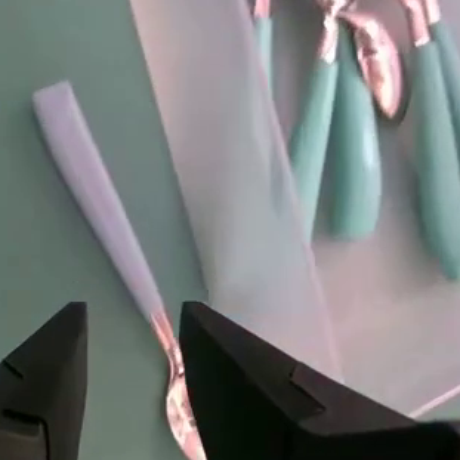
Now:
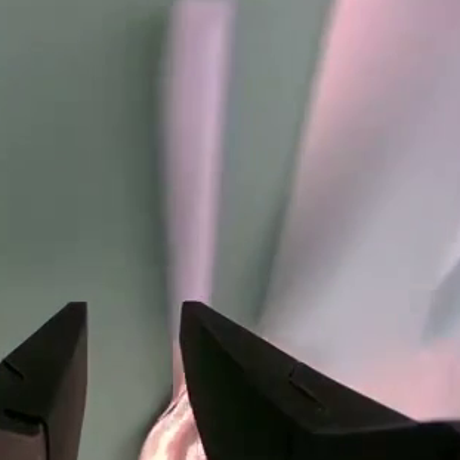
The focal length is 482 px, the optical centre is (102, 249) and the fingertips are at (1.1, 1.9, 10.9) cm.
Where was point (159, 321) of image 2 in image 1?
[141, 326]
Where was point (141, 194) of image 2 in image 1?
[79, 239]
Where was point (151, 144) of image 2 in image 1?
[68, 199]
